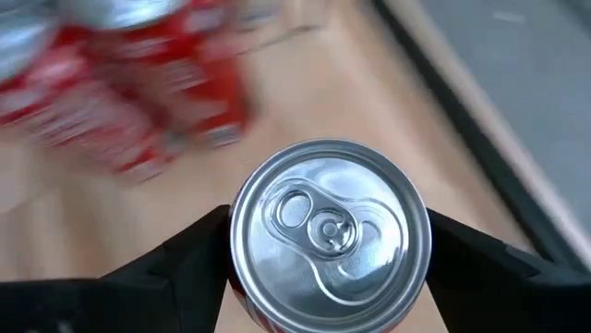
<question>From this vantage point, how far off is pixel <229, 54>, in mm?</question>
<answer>Depth: 151 mm.</answer>
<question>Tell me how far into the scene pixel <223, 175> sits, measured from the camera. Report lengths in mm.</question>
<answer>It's 227 mm away.</answer>
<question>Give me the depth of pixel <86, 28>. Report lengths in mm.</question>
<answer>Around 126 mm.</answer>
